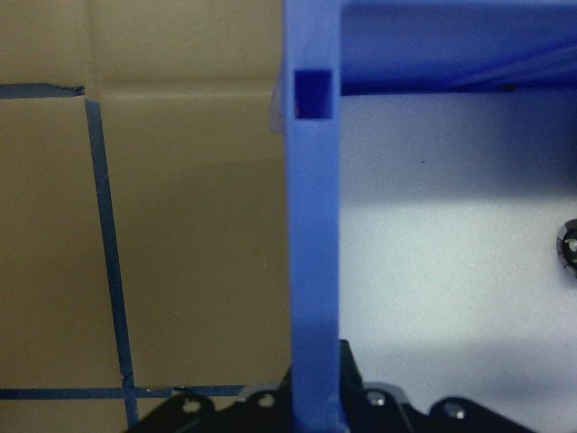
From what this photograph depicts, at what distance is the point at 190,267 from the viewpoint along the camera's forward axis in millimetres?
314

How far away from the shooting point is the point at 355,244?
0.652 ft

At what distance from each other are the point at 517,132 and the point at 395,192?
6.5cm

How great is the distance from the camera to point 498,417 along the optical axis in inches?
3.94

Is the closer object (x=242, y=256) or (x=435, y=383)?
(x=435, y=383)

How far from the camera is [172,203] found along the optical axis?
0.996ft

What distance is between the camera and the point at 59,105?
0.950 ft

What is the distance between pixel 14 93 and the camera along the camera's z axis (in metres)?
0.288

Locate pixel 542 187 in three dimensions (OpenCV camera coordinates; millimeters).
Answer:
(120, -14, 200)

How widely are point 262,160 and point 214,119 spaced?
44 mm

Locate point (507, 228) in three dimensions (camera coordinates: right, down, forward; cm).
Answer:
(10.4, 0.6, 20.2)

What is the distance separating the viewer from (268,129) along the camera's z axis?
0.955ft

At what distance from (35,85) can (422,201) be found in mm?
269

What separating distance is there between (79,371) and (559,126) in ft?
1.203

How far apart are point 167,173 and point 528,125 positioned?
0.743ft

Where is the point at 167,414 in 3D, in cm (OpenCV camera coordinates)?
(-3.2, 5.0, 10.6)

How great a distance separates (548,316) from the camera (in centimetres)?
20.9

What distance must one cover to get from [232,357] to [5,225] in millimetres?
197

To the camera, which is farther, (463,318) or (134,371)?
(134,371)

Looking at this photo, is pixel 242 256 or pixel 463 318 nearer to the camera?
pixel 463 318

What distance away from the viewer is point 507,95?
0.196m
